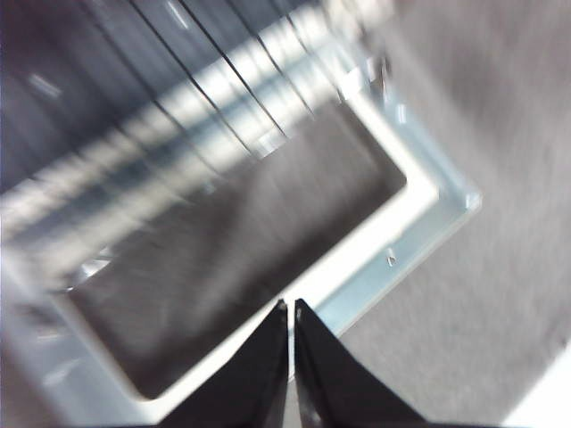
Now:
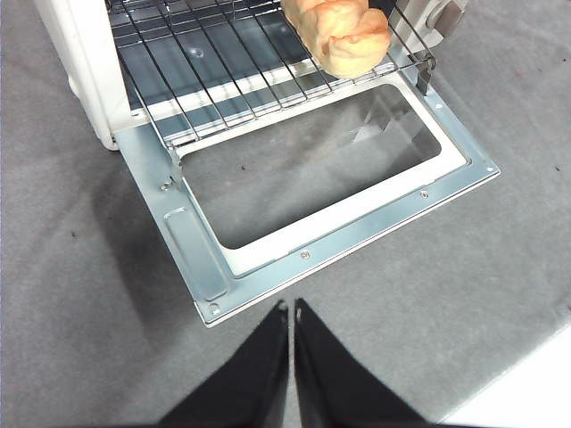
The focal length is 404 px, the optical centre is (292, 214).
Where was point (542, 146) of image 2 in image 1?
[529, 129]
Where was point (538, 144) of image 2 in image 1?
[523, 126]
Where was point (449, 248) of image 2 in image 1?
[424, 297]
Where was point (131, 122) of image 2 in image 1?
out of view
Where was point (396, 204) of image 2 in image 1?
[356, 281]
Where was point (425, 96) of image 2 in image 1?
[382, 105]
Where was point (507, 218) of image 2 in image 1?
[489, 241]
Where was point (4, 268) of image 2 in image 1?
out of view
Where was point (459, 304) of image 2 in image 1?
[439, 367]
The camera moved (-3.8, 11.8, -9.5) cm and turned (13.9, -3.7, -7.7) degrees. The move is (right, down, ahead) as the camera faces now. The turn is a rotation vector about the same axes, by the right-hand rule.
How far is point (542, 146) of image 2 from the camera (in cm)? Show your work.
In image 1: (529, 129)
Lens distortion: small
Without the rotation = (529, 129) rotated by (-13.9, 3.7, 7.7) degrees = (565, 262)
Disparity in y = 262 − 146 = 116 px
Pixels from centre = 262 − 214 = 48 px
Depth = (focal length × move down − pixels from centre × move ahead) ÷ disparity = (404 × 11.8 − 48 × (-9.5)) ÷ 116 = (4767.2 − (-456)) ÷ 116 = 5223.2 ÷ 116 = 45.0 cm
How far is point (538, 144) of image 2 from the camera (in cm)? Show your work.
In image 1: (523, 126)
Lens distortion: small
Without the rotation = (523, 126) rotated by (-13.9, 3.7, 7.7) degrees = (559, 258)
Disparity in y = 258 − 144 = 114 px
Pixels from centre = 258 − 214 = 44 px
Depth = (focal length × move down − pixels from centre × move ahead) ÷ disparity = (404 × 11.8 − 44 × (-9.5)) ÷ 114 = (4767.2 − (-418)) ÷ 114 = 5185.2 ÷ 114 = 45.5 cm
